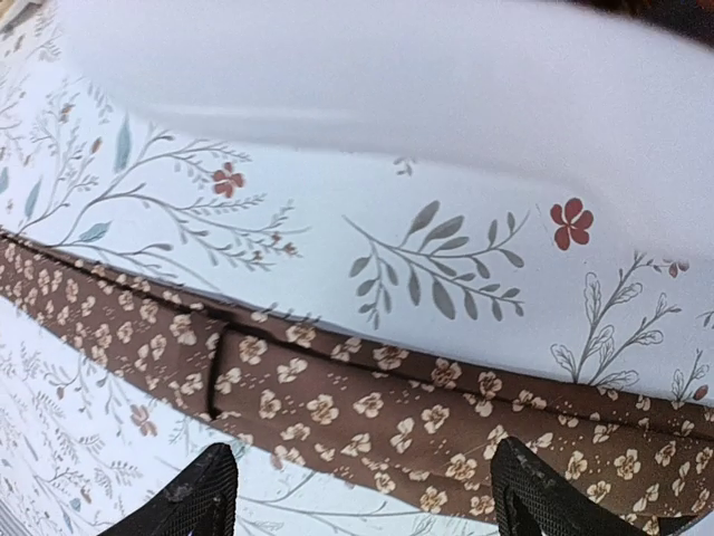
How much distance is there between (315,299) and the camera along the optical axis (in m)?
0.135

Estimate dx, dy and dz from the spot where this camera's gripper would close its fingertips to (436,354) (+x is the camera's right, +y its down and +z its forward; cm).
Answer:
(2.5, -2.2, 3.3)

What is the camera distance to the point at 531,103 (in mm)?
114

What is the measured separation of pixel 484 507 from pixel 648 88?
6.62 inches

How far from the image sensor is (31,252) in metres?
0.173

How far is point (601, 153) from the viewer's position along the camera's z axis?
109 millimetres

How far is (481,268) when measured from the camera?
12.1 centimetres

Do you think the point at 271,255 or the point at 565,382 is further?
the point at 271,255

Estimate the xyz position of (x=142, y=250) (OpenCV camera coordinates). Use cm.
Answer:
(-9.8, -0.6, 15.3)

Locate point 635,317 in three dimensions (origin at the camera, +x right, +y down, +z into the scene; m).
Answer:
(0.097, 0.019, 0.109)

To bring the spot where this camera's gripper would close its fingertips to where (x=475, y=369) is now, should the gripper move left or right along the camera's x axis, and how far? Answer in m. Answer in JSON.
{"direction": "right", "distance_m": 0.038}

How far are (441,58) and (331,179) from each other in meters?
0.059

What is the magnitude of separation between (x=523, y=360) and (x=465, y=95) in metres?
0.093

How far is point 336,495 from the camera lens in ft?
0.451

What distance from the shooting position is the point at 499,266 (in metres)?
0.120

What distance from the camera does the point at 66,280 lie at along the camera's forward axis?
0.528 feet

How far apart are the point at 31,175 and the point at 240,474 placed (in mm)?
219

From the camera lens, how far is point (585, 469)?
0.346ft

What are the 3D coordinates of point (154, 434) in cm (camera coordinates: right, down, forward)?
(-10.2, 8.5, 15.9)

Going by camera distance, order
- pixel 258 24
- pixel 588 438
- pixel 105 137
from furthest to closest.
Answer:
1. pixel 105 137
2. pixel 258 24
3. pixel 588 438

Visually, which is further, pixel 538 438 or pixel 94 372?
pixel 94 372

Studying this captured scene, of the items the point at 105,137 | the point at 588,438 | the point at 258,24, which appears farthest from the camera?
the point at 105,137

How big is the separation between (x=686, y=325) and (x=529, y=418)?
7.1 cm

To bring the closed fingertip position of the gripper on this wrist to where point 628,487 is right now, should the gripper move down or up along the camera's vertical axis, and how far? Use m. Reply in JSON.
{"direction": "down", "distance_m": 0.029}

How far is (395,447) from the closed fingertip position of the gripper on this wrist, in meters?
0.034

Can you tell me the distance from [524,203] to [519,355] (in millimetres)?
51

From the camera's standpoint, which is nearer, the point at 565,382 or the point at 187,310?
the point at 565,382
